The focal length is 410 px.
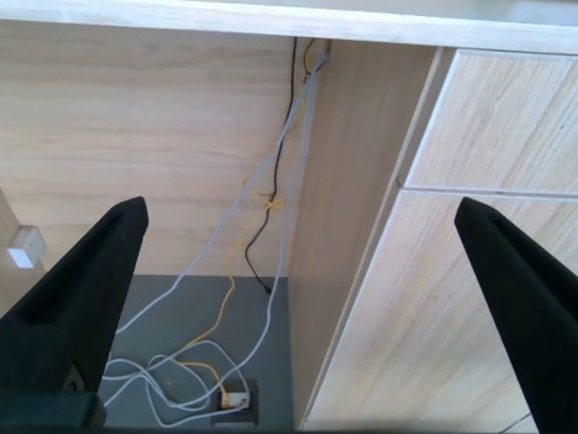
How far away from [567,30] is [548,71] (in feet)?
0.090

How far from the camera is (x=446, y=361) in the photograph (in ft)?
1.991

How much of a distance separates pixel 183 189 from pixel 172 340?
16.31 inches

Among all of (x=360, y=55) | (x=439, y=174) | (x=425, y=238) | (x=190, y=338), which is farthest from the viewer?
(x=190, y=338)

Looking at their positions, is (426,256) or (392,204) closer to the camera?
(392,204)

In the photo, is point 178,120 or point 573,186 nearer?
point 573,186

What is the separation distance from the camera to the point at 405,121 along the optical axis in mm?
343

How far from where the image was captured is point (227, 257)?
1.206 meters

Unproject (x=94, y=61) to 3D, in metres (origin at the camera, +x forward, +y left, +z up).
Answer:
(0.799, 0.371, 0.296)

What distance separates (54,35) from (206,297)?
742mm

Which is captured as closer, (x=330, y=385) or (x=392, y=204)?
(x=392, y=204)

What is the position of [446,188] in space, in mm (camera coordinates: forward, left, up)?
(365, -134, 24)

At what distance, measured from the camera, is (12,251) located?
1034mm

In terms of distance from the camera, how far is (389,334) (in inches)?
21.60

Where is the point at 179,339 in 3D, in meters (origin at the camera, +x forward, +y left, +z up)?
(1.120, 0.295, -0.332)

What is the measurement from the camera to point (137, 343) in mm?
1109

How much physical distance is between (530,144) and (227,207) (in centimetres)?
81.1

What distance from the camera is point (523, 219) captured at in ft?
1.306

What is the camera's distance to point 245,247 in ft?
3.860

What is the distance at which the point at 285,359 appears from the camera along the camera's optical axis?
3.631 feet

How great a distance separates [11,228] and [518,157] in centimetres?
113.0

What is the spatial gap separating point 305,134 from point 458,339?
1.690 feet

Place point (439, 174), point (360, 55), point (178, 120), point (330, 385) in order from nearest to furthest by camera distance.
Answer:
1. point (439, 174)
2. point (360, 55)
3. point (330, 385)
4. point (178, 120)
